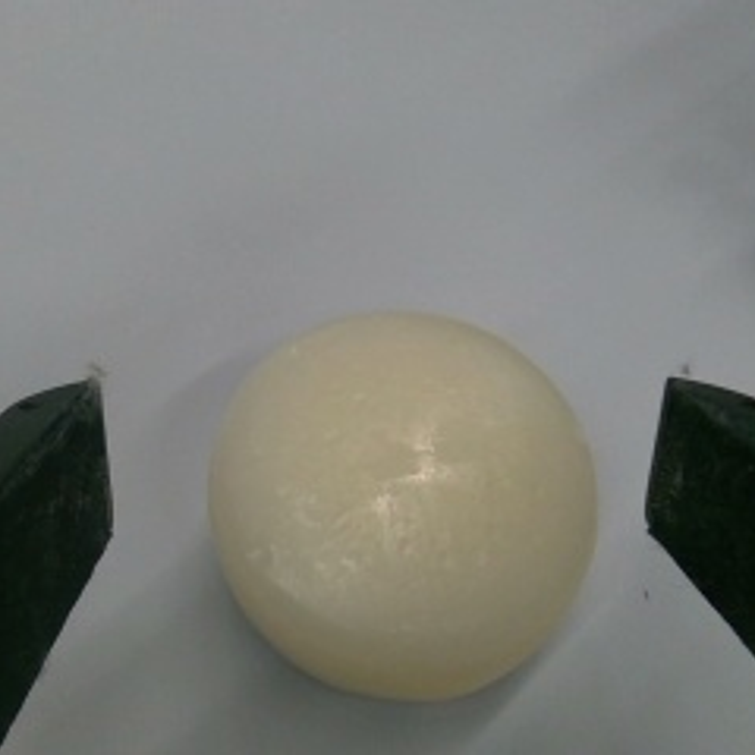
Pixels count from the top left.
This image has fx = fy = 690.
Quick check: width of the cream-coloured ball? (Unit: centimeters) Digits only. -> 6.3
